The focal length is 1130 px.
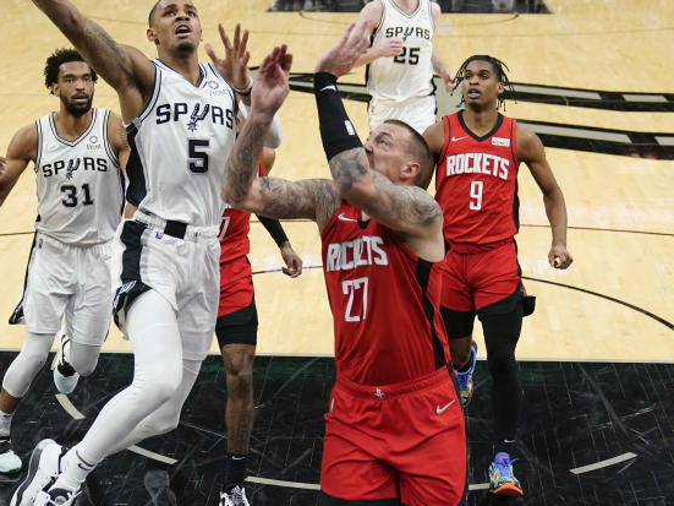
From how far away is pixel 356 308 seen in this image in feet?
11.7

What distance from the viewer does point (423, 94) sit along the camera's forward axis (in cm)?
730

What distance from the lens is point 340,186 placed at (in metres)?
3.32

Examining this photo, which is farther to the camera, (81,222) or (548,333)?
(548,333)

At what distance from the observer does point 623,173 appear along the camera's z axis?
31.3 ft

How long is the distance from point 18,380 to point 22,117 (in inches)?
278

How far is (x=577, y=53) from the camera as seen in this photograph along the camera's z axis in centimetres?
1479

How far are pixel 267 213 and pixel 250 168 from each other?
0.18m

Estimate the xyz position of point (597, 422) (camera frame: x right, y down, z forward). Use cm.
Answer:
(124, 81, 545)

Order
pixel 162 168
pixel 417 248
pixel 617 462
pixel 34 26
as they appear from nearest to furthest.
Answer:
pixel 417 248
pixel 162 168
pixel 617 462
pixel 34 26

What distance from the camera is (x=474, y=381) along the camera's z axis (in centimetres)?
593

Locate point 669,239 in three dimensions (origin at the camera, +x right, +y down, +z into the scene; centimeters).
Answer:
(234, -10, 797)

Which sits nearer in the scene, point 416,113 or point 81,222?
point 81,222

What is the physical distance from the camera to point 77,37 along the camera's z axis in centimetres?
399

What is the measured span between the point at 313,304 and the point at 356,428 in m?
3.35

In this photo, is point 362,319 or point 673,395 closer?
point 362,319

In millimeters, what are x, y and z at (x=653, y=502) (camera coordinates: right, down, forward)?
(1323, 1041, 4776)

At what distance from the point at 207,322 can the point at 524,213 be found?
4.53 meters

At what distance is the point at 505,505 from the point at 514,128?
5.31 ft

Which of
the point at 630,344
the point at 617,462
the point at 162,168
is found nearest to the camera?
the point at 162,168

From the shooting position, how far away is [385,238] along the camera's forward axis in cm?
353

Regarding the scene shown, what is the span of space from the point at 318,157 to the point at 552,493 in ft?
18.0

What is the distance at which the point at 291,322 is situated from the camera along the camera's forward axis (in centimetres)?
661
